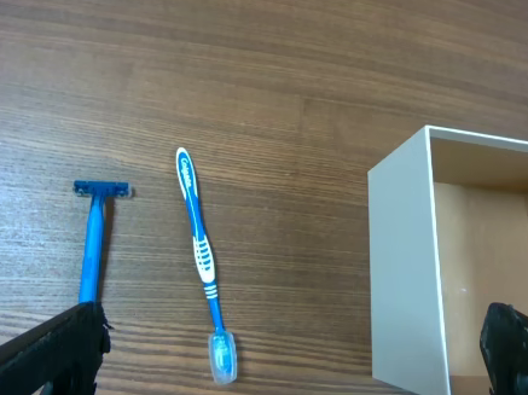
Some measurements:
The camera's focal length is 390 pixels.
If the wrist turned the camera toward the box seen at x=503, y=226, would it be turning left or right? right
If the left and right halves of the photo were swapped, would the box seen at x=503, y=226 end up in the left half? yes
